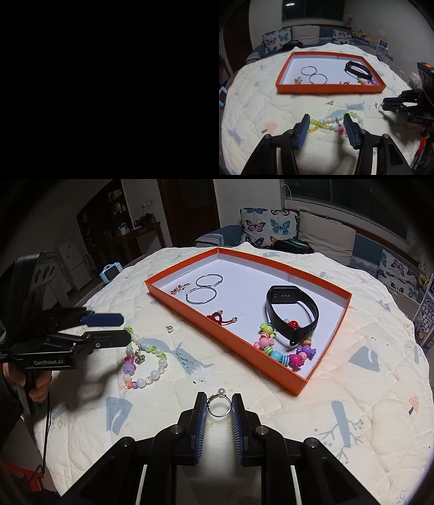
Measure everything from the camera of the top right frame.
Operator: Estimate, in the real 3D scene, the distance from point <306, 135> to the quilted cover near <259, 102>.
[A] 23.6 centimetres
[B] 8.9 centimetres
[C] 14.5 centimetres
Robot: [C] 14.5 centimetres
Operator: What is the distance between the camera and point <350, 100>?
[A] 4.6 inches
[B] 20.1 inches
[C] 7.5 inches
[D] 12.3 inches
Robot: [C] 7.5 inches
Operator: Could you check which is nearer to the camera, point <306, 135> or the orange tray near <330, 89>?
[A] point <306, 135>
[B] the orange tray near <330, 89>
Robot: [A] point <306, 135>
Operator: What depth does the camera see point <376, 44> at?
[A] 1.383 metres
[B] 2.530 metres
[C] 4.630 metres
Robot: [A] 1.383 metres
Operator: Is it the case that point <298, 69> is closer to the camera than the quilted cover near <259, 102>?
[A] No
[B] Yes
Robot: [A] No
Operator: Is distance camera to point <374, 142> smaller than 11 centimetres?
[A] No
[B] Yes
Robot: [B] Yes
